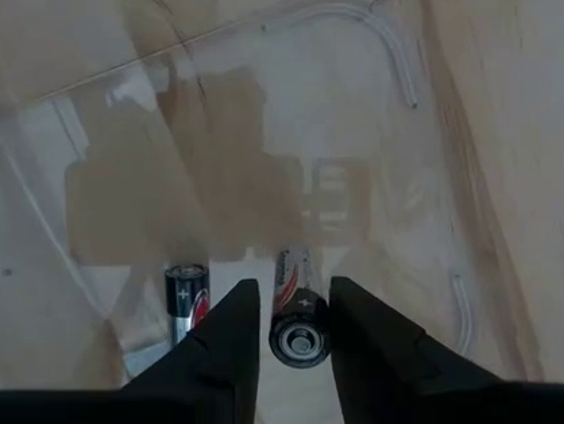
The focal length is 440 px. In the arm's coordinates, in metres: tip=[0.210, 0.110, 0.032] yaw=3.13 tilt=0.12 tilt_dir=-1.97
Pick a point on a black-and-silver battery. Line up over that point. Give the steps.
Black-and-silver battery: at (186, 277)
Spot straight below the gripper: (286, 293)
Gap right in the picture ≈ -0.028 m
Gap up in the picture ≈ -0.009 m, ignoring height (the point only appears above the landing spot because of the viewpoint)
Picture right, in the arm's axes = (cos(yaw), sin(yaw)) = (cos(3.13), sin(3.13)) = (-1.000, 0.012)
Picture up, in the arm's axes = (-sin(yaw), cos(yaw)) = (-0.012, -1.000)
Move = gap right · picture right + gap up · picture up = -0.028 · (-1.000, 0.012) + (-0.009) · (-0.012, -1.000) = (0.028, 0.009) m
Target = tip + move = (0.210, 0.110) + (0.028, 0.009) = (0.238, 0.119) m
Distance to move = √(0.028² + 0.009²) = 0.029 m
Lined up before moving (within 0.02 m)? 0.029 ≥ 0.02, so no
